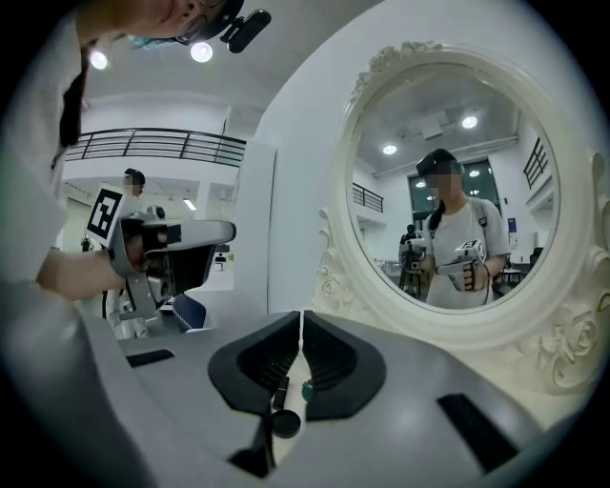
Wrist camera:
How far off is the surface at column 350, row 221 from whoever took this picture? Tell me briefly.
Answer:
37.1 cm or so.
How far back from the lens is the surface at column 339, row 308? Tell me briefly.
Answer:
About 35.4 cm.
Tell me the distance between the camera and the surface at column 245, row 347. Tell me briefly.
Answer:
5.6 cm, roughly.
Estimate the camera's range to the surface at column 269, row 273. Tell me briefly.
Answer:
Somewhere near 100.9 cm.
